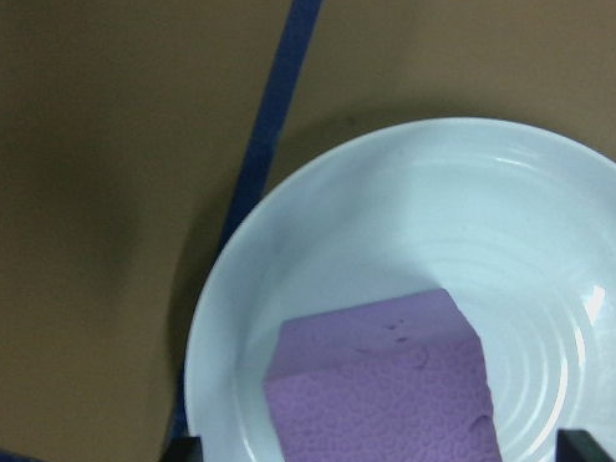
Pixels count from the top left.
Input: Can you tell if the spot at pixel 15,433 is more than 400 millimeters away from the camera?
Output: no
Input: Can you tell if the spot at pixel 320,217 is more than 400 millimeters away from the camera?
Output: no
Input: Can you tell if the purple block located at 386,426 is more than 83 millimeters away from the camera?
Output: yes
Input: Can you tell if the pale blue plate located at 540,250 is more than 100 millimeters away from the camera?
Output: yes
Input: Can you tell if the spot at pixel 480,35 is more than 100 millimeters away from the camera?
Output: yes
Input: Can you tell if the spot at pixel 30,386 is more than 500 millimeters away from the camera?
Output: no
